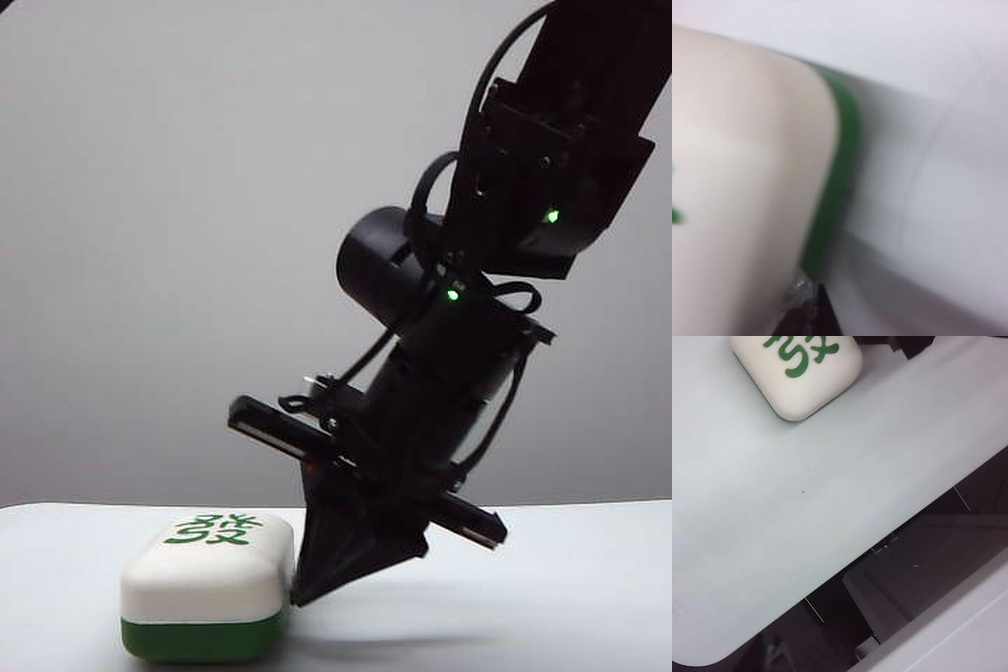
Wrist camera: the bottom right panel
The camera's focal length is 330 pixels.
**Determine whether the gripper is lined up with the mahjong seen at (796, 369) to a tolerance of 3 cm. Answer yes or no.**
no

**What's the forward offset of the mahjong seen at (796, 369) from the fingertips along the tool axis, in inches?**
9.2

